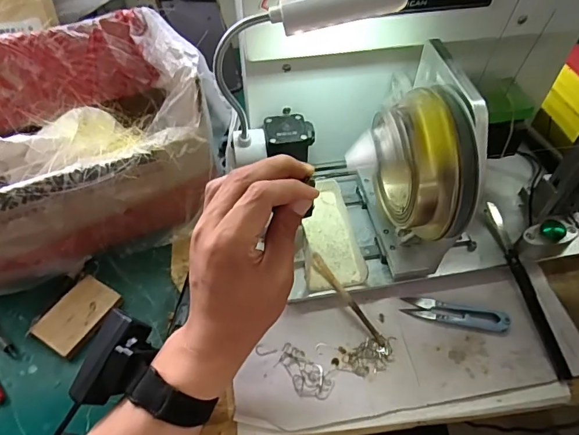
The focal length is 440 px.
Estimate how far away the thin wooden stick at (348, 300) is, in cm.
42.3
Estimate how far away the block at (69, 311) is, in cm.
42.3
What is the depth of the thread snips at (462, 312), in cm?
42.9
